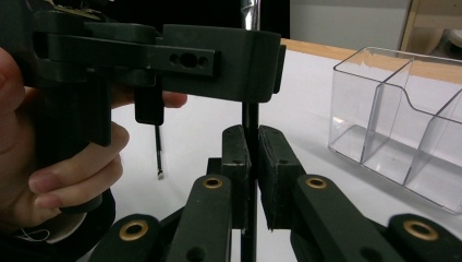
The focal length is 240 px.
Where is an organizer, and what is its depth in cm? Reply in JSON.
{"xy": [394, 132], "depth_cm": 19.7}
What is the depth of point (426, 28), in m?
1.299
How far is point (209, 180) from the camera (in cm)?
6.8
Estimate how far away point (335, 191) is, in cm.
6.4
